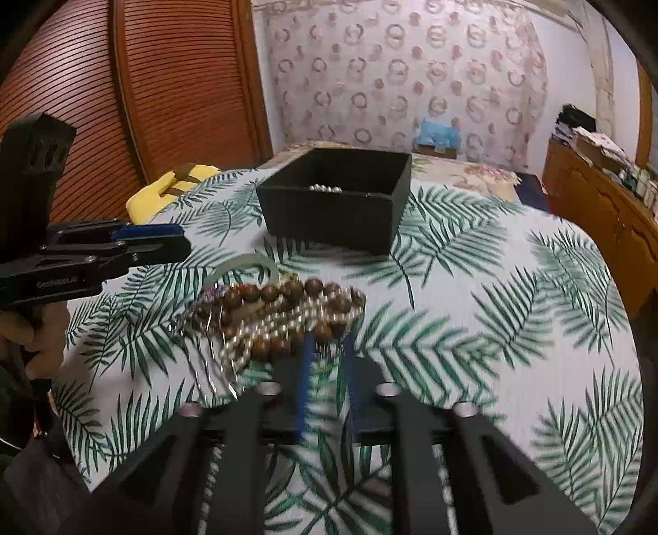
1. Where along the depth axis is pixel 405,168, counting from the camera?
21.8 centimetres
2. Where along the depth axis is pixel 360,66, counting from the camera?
146.6 centimetres
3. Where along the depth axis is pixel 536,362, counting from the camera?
12.4 centimetres
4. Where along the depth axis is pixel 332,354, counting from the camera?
15.6 centimetres
